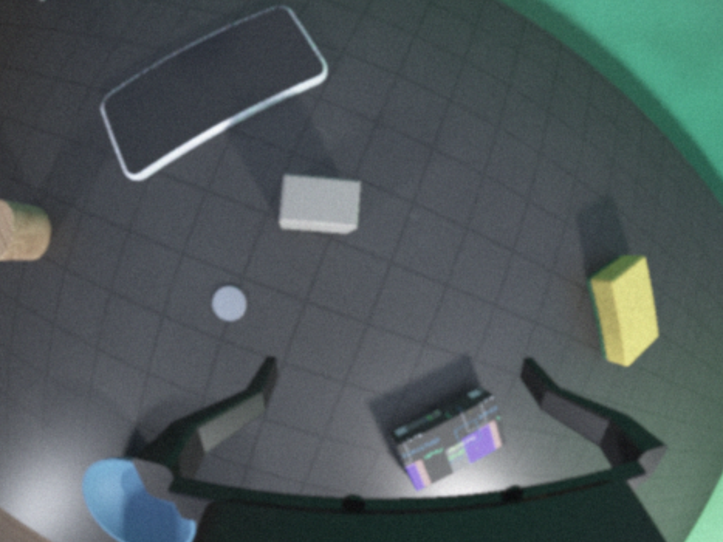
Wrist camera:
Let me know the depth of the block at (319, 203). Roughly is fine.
8 inches
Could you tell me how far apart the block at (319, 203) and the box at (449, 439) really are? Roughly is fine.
7 inches
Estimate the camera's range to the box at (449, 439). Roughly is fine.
9 inches
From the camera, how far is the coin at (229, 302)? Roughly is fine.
9 inches
